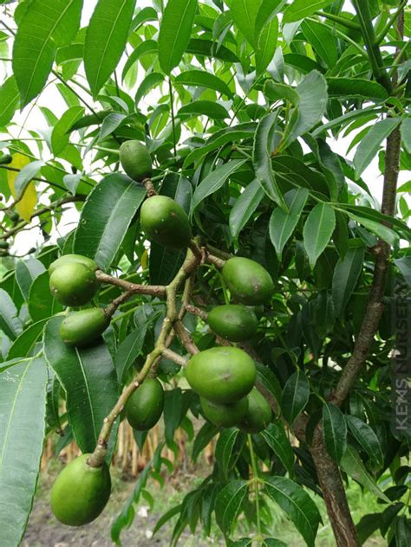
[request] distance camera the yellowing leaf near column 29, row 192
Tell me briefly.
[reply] The camera is 106.6cm from the yellowing leaf near column 29, row 192.
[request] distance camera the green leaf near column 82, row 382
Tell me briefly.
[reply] The camera is 67.0cm from the green leaf near column 82, row 382.
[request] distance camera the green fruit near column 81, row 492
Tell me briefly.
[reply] The camera is 61.8cm from the green fruit near column 81, row 492.
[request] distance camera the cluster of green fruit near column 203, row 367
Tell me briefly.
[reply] The camera is 62.5cm from the cluster of green fruit near column 203, row 367.
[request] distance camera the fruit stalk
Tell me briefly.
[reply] The camera is 67.2cm from the fruit stalk.
